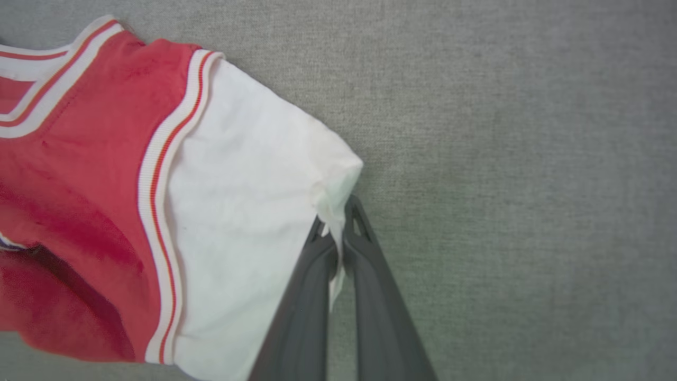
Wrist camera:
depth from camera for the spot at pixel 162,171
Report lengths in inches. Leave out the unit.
4.9
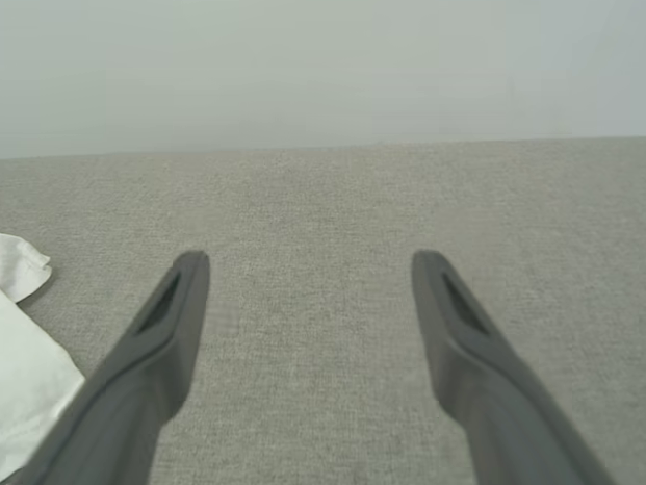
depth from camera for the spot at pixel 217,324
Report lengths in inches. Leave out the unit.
10.1
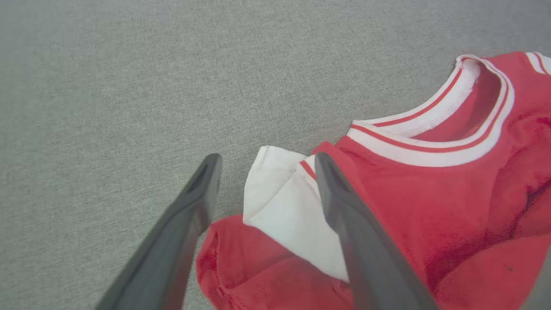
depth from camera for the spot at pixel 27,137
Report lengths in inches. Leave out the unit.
7.4
